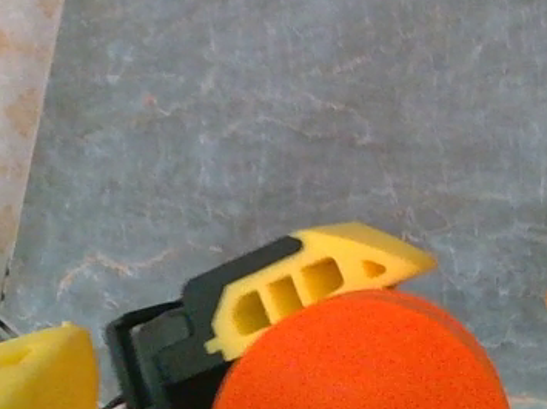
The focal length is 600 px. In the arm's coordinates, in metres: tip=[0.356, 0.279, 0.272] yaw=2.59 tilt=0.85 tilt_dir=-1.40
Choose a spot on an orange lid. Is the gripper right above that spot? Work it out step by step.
Orange lid: pixel (365, 399)
Where the gripper would land: (337, 357)
Offset right in the image ~ 0.004 m
Offset up in the image ~ -0.006 m
Image right, in the arm's axes = (cos(yaw), sin(yaw)) = (cos(2.59), sin(2.59)) = (-0.852, 0.524)
Image up, in the arm's axes = (-sin(yaw), cos(yaw)) = (-0.524, -0.852)
Move = offset right * image right + offset up * image up = 0.004 * (-0.852, 0.524) + (-0.006) * (-0.524, -0.852) = (0.000, 0.007) m
New position = tip + move = (0.356, 0.279) + (0.000, 0.007) = (0.356, 0.286) m
Length of the move = sqrt(0.000**2 + 0.007**2) = 0.007 m
Lined up (within 0.02 m)? 0.007 < 0.02, so yes
